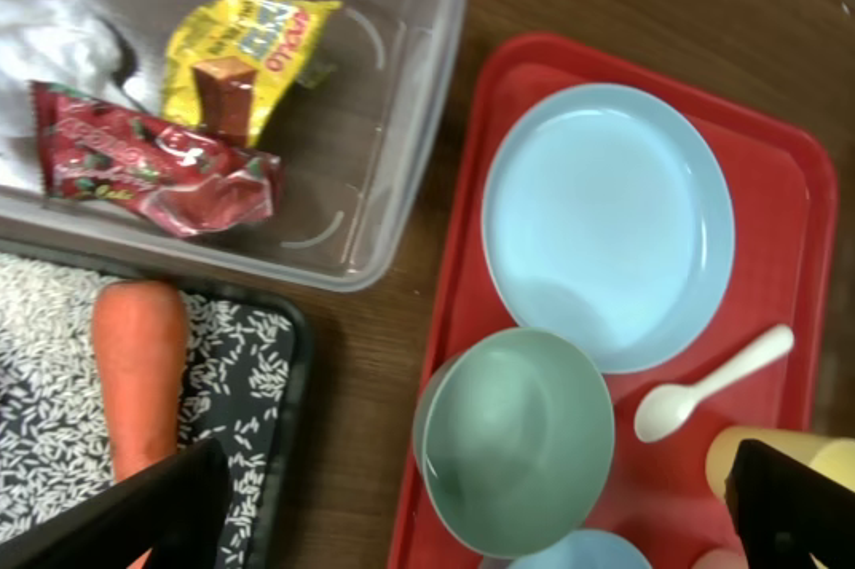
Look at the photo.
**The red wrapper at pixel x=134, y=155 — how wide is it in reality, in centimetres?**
4.7 cm

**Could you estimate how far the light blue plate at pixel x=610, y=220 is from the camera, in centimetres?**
34.9 cm

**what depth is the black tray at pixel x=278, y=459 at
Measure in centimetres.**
28.3 cm

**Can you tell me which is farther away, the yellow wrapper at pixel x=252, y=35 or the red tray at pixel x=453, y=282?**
the red tray

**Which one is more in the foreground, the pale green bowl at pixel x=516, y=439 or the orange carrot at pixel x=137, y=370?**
the orange carrot

